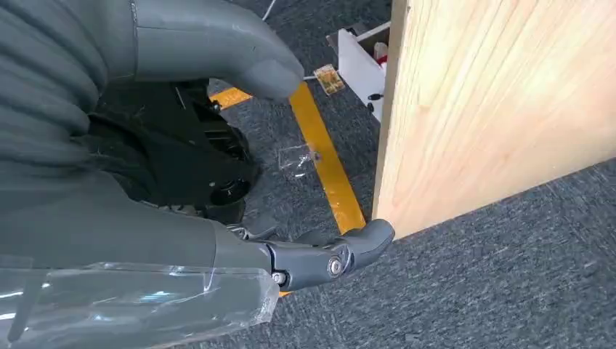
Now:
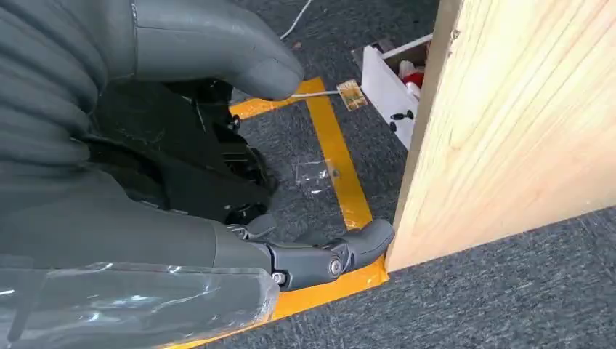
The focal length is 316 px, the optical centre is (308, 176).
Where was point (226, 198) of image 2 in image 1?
[210, 174]
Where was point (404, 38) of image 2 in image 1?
[378, 21]
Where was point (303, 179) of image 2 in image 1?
[286, 165]
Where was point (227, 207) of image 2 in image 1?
[212, 184]
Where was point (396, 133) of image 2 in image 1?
[373, 114]
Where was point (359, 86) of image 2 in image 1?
[336, 70]
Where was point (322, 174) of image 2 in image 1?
[304, 158]
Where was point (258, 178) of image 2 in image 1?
[241, 155]
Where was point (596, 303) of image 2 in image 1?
[565, 261]
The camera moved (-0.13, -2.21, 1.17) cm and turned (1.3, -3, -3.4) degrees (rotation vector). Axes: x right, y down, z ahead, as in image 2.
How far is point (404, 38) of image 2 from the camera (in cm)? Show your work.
Match in image 1: (378, 21)
Lens distortion: small
Corrected for the turn = (378, 21) rotated by (-1.3, 3, 3.4) degrees = (404, 33)
Parallax in y = 33 - 38 = -5 px, too small to triangulate
Estimated depth ≈ 97.2 cm
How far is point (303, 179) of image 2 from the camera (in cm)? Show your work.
Match in image 1: (286, 165)
Lens distortion: small
Corrected for the turn = (286, 165) rotated by (-1.3, 3, 3.4) degrees = (303, 171)
Parallax in y = 171 - 179 = -8 px, too small to triangulate
Estimated depth ≈ 78.2 cm
